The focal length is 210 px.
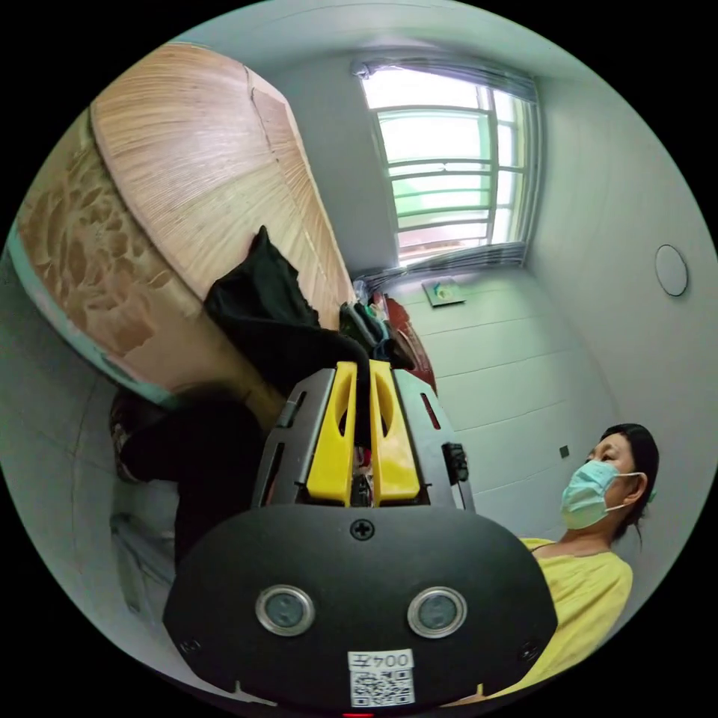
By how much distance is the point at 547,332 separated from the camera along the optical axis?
1.976m

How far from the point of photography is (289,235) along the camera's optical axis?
0.705 m

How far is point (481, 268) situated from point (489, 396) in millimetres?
2053

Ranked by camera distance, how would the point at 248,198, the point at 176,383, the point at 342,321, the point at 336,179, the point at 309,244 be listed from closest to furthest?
the point at 176,383, the point at 248,198, the point at 309,244, the point at 342,321, the point at 336,179

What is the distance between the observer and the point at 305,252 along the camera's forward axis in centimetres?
88.9

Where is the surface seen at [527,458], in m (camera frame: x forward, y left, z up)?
(1.454, -1.512, -0.835)

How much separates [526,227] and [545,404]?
2.506 metres

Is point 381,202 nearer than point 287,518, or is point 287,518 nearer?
point 287,518

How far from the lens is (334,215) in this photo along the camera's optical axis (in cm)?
210.7

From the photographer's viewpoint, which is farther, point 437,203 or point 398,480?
point 437,203

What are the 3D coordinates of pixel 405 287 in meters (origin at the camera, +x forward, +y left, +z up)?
(2.925, -0.650, 1.141)

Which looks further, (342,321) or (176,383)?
(342,321)

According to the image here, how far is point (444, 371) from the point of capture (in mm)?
2131

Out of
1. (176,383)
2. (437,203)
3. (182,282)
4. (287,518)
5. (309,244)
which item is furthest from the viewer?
(437,203)

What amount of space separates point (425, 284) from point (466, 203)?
51.89 inches

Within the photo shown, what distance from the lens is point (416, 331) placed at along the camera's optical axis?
2487 millimetres

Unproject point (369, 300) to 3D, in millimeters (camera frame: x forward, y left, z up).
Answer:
(2724, -116, 869)

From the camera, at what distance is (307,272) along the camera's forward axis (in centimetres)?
87.7

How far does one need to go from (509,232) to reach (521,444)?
3.088 meters

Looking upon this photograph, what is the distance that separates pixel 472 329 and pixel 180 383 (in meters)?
2.636

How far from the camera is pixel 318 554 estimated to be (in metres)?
0.040

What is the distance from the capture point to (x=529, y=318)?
214.6cm

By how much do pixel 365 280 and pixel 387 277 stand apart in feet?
1.017
